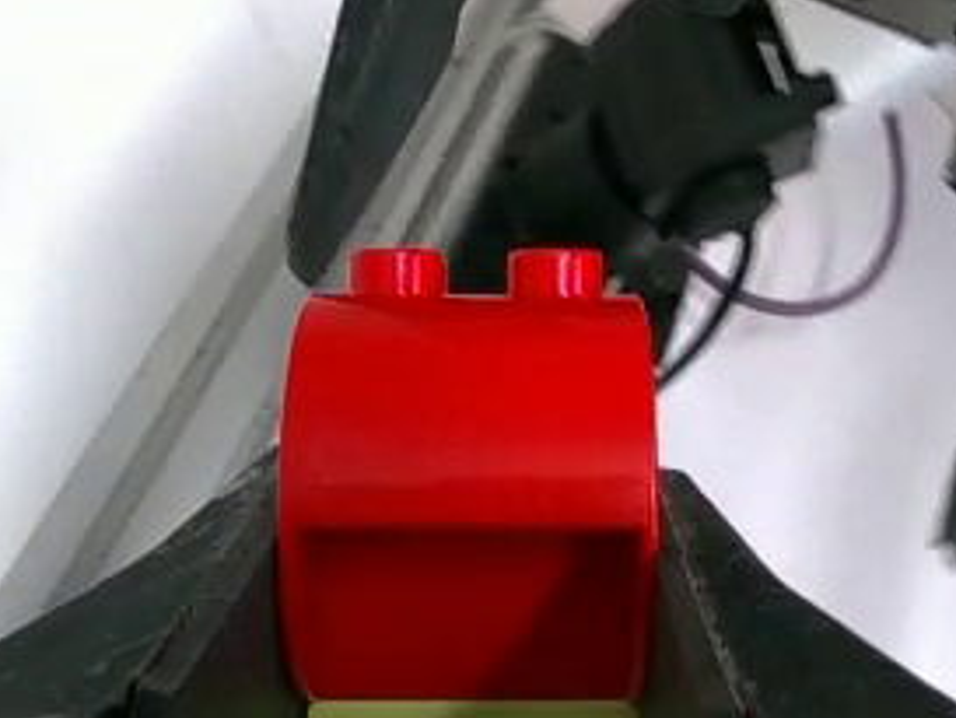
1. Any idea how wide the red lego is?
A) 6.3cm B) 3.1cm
B
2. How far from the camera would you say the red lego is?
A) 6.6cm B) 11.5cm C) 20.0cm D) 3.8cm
B
